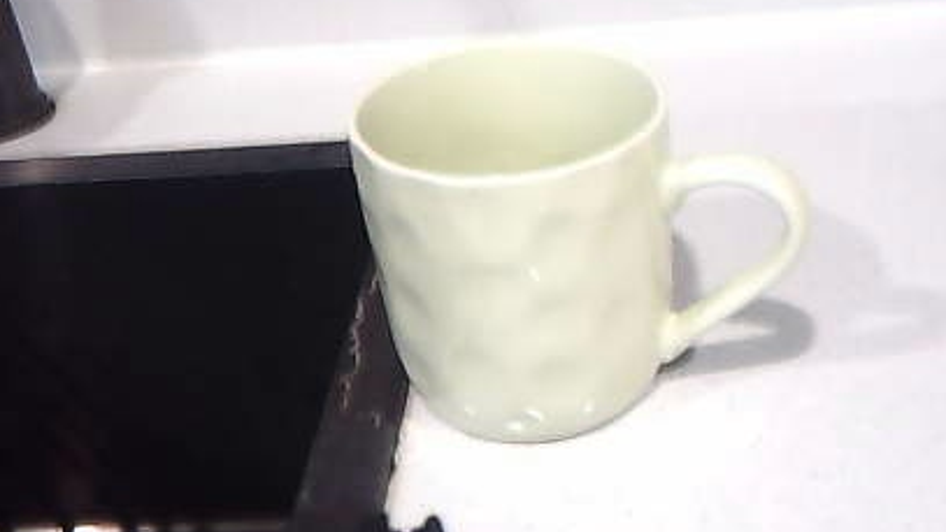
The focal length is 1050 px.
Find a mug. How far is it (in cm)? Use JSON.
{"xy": [519, 184], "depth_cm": 25.7}
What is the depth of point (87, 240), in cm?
46.7
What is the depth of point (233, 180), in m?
0.45
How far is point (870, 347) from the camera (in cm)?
32.5
